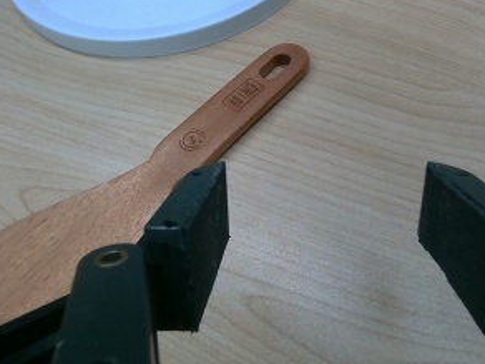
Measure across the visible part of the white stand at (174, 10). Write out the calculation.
Actual size ≈ 15.2 cm
Edges: (20, 10), (276, 10)
Size in the image = 276 - 20 = 256 px
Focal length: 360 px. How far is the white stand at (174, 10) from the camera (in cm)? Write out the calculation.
Distance from the camera = focal length * actual size / size in the image = 360 * 15.2 / 256 = 21.4 cm
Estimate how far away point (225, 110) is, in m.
0.170
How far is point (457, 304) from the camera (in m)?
0.132
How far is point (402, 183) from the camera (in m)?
0.157
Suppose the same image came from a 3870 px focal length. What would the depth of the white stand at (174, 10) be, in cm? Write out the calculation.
Distance from the camera = focal length * actual size / size in the image = 3870 * 15.2 / 256 = 229.8 cm
